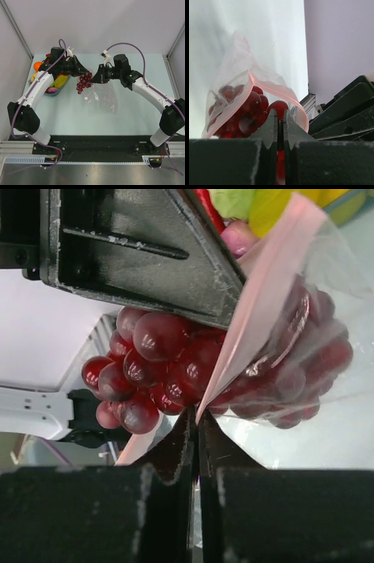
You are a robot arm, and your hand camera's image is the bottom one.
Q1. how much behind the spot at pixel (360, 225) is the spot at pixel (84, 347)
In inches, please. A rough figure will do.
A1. 18

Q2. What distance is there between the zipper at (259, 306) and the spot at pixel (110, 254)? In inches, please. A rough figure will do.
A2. 3

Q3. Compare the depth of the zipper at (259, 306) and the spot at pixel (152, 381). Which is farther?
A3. spot at pixel (152, 381)

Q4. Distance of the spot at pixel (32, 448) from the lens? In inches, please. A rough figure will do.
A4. 37

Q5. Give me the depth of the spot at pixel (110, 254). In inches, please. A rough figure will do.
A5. 5

